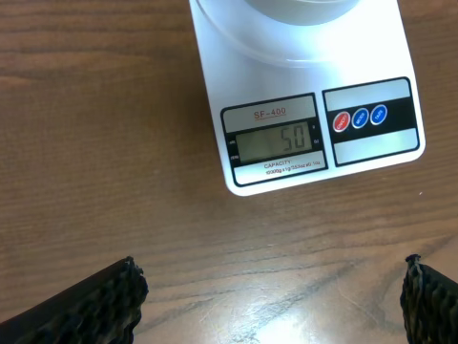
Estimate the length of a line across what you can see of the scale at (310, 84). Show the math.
Real size ~ 15.0 cm
Opposite edges: (209, 99), (410, 60)
Apparent size = sqrt((410 - 209)**2 + (99 - 60)**2) = 205 px
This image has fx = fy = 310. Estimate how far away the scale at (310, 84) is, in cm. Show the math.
Depth = focal length * real size / apparent size = 310 * 15.0 / 205 = 22.7 cm
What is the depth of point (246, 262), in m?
0.225
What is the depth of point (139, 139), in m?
0.224
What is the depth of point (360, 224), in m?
0.237
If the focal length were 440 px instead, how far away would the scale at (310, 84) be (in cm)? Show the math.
Depth = focal length * real size / apparent size = 440 * 15.0 / 205 = 32.2 cm
